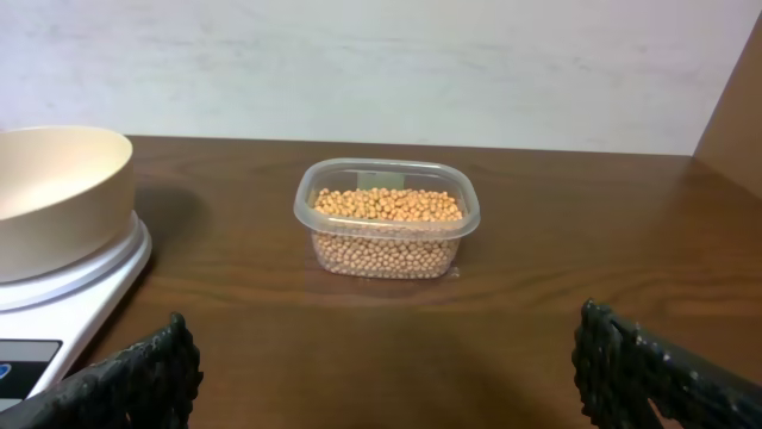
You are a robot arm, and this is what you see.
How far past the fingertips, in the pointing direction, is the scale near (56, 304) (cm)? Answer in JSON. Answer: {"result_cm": 15.2}
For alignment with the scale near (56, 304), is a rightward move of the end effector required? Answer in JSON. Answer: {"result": false}
